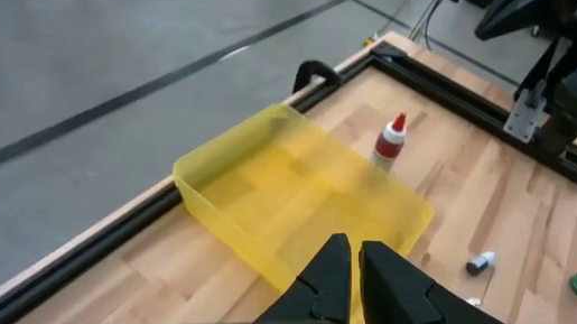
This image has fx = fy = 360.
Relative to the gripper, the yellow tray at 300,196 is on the left.
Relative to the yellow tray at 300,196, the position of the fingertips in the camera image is lower.
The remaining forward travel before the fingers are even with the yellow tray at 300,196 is 35.4cm.
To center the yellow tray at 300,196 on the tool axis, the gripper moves 4.5cm to the left and 12.0cm down.
